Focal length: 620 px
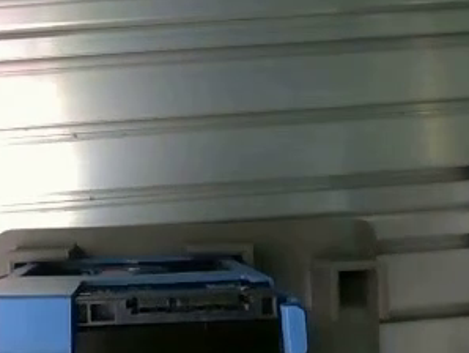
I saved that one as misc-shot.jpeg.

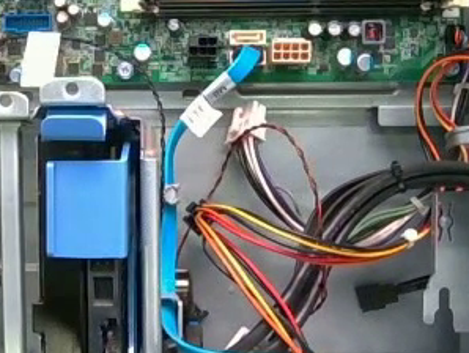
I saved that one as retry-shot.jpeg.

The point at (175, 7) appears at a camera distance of 293 mm.
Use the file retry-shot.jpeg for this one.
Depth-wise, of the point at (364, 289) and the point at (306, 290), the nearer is the point at (306, 290).
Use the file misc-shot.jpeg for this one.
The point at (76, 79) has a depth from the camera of 351 mm.
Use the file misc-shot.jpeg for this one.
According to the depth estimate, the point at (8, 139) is 345 mm from the camera.
